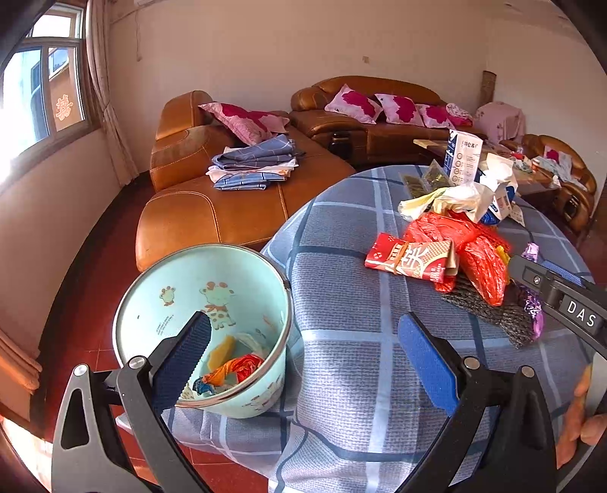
[request] From the camera, how far is the spot at <395, 75> (cm)?
[reply] 219 centimetres
[request] Estimate the camera's range to the spot at <263, 310>. In cm, please.
[reply] 35 centimetres
[request] How much is the distance from the spot at <335, 236> to the spot at <175, 222> (cm)?
[reply] 74 centimetres
[request] Depth reading at the spot at <360, 406> (cm)?
[reply] 14 centimetres
[request] Please compute the straight-line distance between the spot at <360, 406> and the spot at <263, 310>. In cm, please.
[reply] 24 centimetres
[request] Does the spot at <335, 236> lie beyond 37 centimetres of the camera?
[reply] no
[request] depth from camera for the spot at <314, 291>
In cm, please.
[reply] 22 centimetres
[request] How far does the camera sit from the spot at <291, 437> (cm)?
[reply] 22 centimetres
